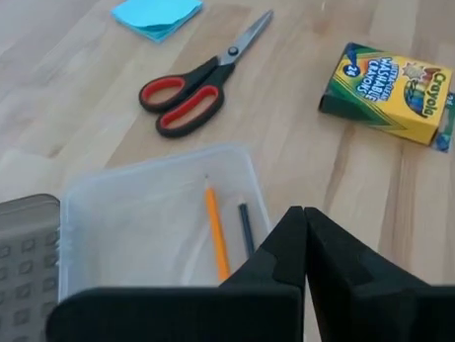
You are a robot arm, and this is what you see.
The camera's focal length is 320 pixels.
Prompt: Would the orange pencil at (210, 199) need a longer hook than the light-blue notepad at (158, 10) to pull it in to the camera?
Response: no

Prompt: In Hebrew reading order, which of the dark pencil at (248, 236) or the light-blue notepad at (158, 10) would be read last?
Response: the light-blue notepad

Prompt: From the camera's perspective, is 'to the right of the light-blue notepad at (158, 10)' a wrong description of where the dark pencil at (248, 236) is?
Response: no

Prompt: If the gripper moved left, as seen from its wrist camera, would that carry it toward the orange pencil at (210, 199)?
Response: yes

